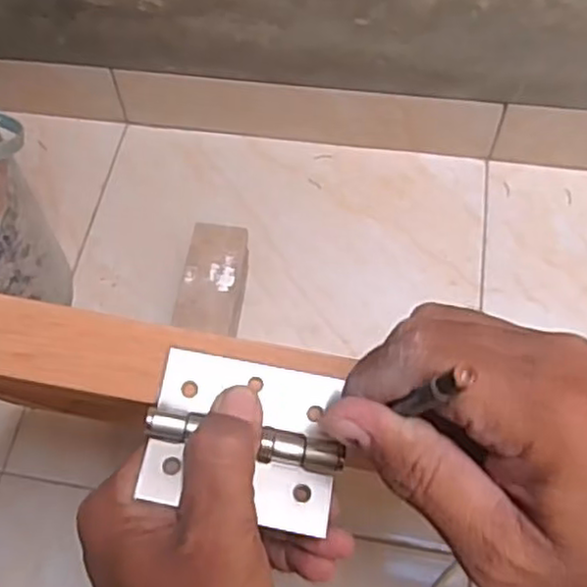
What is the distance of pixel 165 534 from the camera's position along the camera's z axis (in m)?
0.248

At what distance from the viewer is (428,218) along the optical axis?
0.880 meters

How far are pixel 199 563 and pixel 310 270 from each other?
633 millimetres

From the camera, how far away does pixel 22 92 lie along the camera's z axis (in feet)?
3.059

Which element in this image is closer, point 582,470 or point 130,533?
point 582,470

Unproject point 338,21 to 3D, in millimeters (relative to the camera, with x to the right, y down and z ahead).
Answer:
(50, -305, 767)

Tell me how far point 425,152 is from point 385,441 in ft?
2.380

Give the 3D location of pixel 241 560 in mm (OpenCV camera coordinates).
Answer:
(-18, 93, 240)

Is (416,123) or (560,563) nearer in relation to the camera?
(560,563)

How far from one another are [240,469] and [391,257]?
0.642 metres

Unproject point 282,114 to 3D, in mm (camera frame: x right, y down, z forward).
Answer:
(-15, -236, 902)

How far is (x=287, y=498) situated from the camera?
269 mm

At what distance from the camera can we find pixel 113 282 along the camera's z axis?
0.838 m

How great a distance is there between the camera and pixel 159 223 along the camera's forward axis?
0.877 meters

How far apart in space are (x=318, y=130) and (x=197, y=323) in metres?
0.358

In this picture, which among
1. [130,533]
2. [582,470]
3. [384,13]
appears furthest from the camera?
[384,13]

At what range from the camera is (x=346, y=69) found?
0.832 metres

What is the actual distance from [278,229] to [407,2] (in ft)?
0.991

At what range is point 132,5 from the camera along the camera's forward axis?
2.563ft

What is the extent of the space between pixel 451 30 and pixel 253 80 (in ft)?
0.816

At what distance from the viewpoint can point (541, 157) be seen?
898 millimetres

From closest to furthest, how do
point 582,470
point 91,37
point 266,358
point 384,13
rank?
point 582,470, point 266,358, point 384,13, point 91,37
